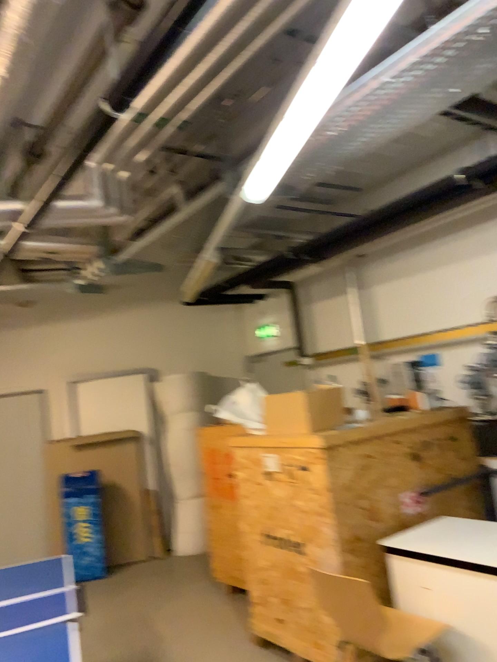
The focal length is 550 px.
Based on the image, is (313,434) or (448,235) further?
(448,235)

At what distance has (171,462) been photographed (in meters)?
4.95

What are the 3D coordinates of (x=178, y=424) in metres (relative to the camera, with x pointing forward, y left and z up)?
(4.98, 0.62, -0.91)

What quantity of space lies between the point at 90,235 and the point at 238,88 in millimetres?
1894

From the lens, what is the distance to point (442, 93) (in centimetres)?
255

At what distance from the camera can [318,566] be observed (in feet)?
10.7

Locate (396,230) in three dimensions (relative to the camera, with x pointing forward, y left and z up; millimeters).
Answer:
(4215, -1138, 718)

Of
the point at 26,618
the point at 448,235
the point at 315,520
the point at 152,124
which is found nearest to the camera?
the point at 26,618

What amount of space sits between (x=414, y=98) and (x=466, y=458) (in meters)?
2.32

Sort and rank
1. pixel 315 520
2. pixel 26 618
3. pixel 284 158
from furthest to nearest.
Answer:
pixel 315 520, pixel 284 158, pixel 26 618

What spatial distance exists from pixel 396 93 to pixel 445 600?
7.91ft

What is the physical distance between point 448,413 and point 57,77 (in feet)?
9.92

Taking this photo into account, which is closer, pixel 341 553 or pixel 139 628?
pixel 341 553

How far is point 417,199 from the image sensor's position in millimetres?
3984

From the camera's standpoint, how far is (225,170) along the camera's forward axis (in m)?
4.56

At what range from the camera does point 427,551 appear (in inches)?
104

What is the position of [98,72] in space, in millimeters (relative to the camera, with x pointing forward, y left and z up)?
(2941, 796, 1344)

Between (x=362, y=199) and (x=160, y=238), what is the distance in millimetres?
1482

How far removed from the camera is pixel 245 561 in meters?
3.51

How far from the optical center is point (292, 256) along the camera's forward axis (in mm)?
4938

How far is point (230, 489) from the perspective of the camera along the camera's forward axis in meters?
3.62

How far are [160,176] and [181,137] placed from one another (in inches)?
24.2

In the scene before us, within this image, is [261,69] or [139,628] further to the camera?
[139,628]
